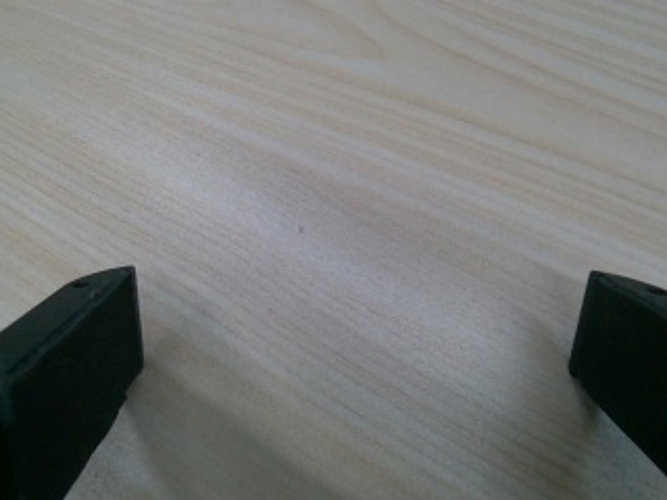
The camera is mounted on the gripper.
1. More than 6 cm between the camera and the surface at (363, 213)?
Yes.
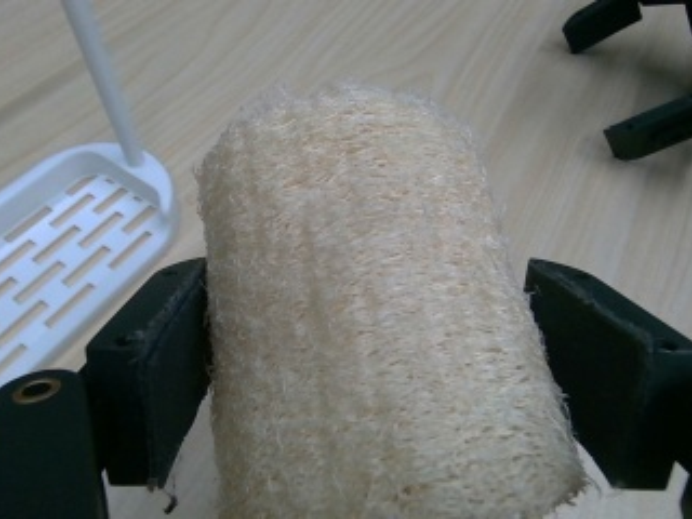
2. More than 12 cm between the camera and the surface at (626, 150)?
Yes.
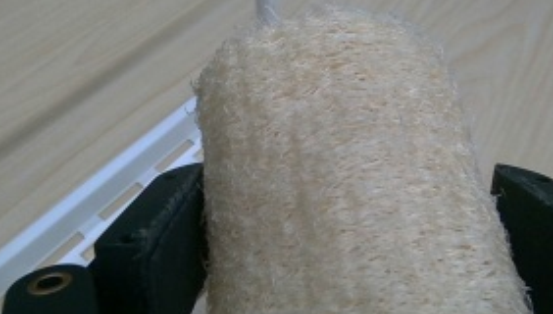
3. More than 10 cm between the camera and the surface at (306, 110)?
No.
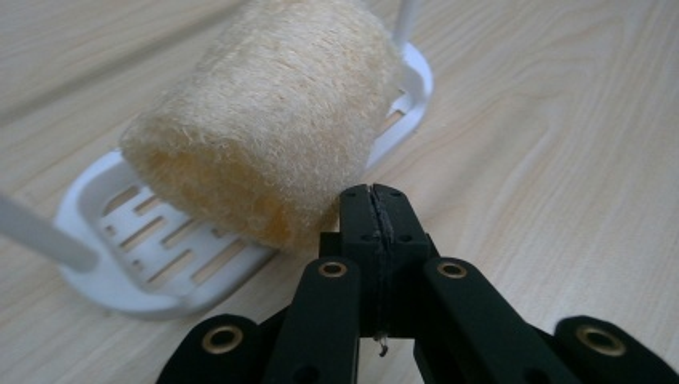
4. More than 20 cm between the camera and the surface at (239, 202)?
No.
